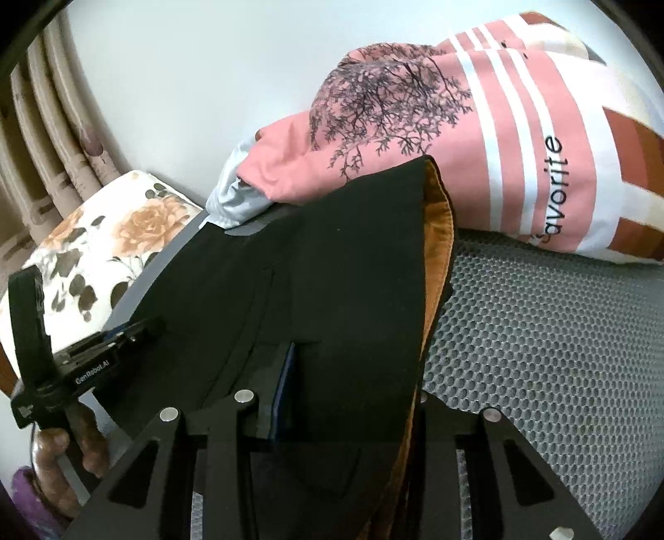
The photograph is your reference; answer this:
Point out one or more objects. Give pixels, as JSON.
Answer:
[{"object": "pants", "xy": [352, 258]}]

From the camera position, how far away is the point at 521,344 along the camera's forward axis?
0.110 metres

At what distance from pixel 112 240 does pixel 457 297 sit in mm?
584

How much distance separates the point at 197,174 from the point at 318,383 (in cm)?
60.3

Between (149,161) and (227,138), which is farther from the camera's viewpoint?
(149,161)

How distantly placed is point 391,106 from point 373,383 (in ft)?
0.601

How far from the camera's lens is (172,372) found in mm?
157

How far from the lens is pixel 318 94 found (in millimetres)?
213

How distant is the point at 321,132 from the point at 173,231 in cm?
38.5

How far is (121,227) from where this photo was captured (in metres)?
0.399

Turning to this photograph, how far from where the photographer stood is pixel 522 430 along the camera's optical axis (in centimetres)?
8.1

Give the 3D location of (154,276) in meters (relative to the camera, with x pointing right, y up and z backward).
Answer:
(-0.277, 0.009, -0.333)

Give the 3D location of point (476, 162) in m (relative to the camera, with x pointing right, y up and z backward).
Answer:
(0.086, 0.071, -0.121)

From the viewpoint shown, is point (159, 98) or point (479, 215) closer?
point (479, 215)

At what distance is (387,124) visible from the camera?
0.157m

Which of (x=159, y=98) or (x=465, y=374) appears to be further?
(x=159, y=98)

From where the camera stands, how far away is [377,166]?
0.158 m

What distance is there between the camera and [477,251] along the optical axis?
0.165 m
